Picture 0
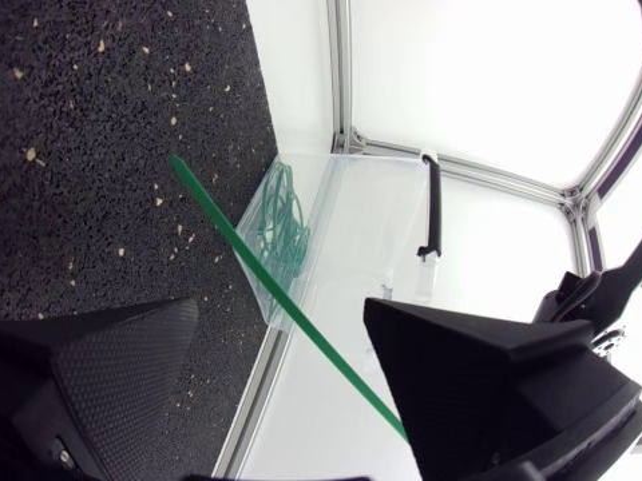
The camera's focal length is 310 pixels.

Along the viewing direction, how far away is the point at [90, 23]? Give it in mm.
75 mm
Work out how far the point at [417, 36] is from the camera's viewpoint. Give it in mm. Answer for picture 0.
498 mm
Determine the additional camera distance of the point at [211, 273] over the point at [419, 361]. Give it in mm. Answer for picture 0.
180 mm
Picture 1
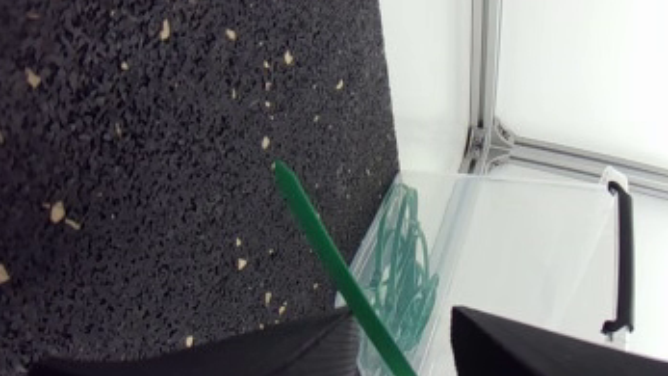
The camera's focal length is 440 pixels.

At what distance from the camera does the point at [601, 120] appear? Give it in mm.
647 mm
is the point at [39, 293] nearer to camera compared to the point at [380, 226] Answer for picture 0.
yep
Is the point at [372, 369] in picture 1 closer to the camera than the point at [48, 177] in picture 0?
nope
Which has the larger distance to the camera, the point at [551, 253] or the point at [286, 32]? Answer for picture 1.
the point at [551, 253]
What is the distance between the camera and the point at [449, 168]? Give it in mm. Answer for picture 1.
661 mm
